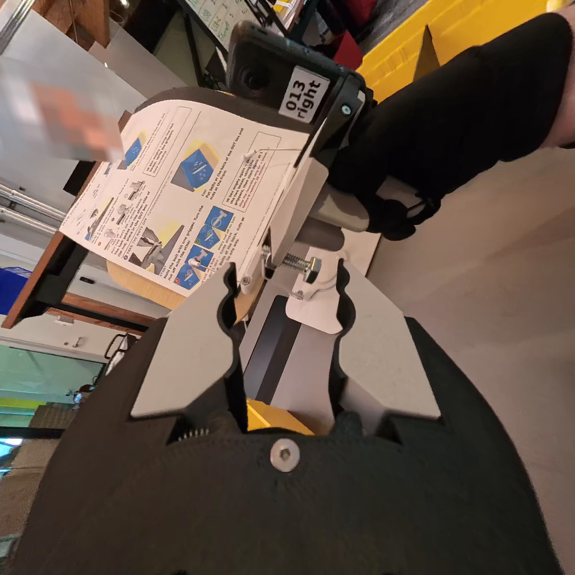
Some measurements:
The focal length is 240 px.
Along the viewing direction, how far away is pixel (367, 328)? Around 8.5cm.
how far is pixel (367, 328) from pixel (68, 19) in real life Around 725.0cm.
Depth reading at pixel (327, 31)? About 306.6cm.
